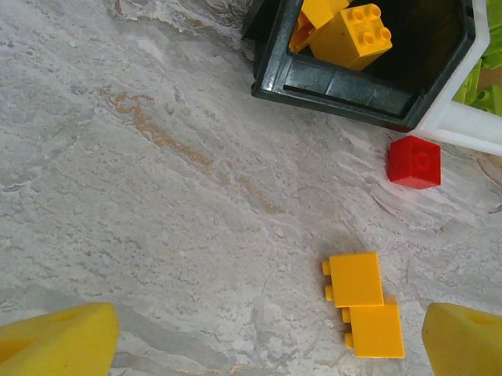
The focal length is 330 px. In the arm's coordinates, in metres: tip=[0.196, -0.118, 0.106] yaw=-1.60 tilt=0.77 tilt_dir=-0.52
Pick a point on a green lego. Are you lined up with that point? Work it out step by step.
Green lego: at (492, 99)
Spot straight below the gripper: (196, 297)
Offset right in the image ≈ 0.229 m
Offset up in the image ≈ 0.152 m
Image right, in the arm's axes = (cos(yaw), sin(yaw)) = (cos(-1.60), sin(-1.60)) = (-0.029, -1.000)
Image up, in the arm's axes = (-sin(yaw), cos(yaw)) = (1.000, -0.029)
Move = offset right × image right + offset up × image up = 0.229 × (-0.029, -1.000) + 0.152 × (1.000, -0.029) = (0.145, -0.233) m
Goal = tip + move = (0.196, -0.118) + (0.145, -0.233) = (0.341, -0.351) m
Length of the move = √(0.145² + (-0.233)²) = 0.274 m
Lined up (within 0.02 m)? 0.274 ≥ 0.02, so no
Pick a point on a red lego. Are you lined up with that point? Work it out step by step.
Red lego: at (413, 166)
Spot straight below the gripper: (196, 297)
Offset right in the image ≈ 0.146 m
Offset up in the image ≈ 0.087 m
Image right, in the arm's axes = (cos(yaw), sin(yaw)) = (cos(-1.60), sin(-1.60)) = (-0.029, -1.000)
Image up, in the arm's axes = (-sin(yaw), cos(yaw)) = (1.000, -0.029)
Move = offset right × image right + offset up × image up = 0.146 × (-0.029, -1.000) + 0.087 × (1.000, -0.029) = (0.083, -0.149) m
Goal = tip + move = (0.196, -0.118) + (0.083, -0.149) = (0.279, -0.267) m
Length of the move = √(0.083² + (-0.149)²) = 0.171 m
Lined up (within 0.02 m)? 0.171 ≥ 0.02, so no
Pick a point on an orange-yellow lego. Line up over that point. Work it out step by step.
Orange-yellow lego: at (354, 37)
Spot straight below the gripper: (196, 297)
Offset right in the image ≈ 0.081 m
Offset up in the image ≈ 0.156 m
Image right, in the arm's axes = (cos(yaw), sin(yaw)) = (cos(-1.60), sin(-1.60)) = (-0.029, -1.000)
Image up, in the arm's axes = (-sin(yaw), cos(yaw)) = (1.000, -0.029)
Move = offset right × image right + offset up × image up = 0.081 × (-0.029, -1.000) + 0.156 × (1.000, -0.029) = (0.154, -0.086) m
Goal = tip + move = (0.196, -0.118) + (0.154, -0.086) = (0.350, -0.204) m
Length of the move = √(0.154² + (-0.086)²) = 0.176 m
Lined up to begin with (within 0.02 m)? 0.176 ≥ 0.02, so no
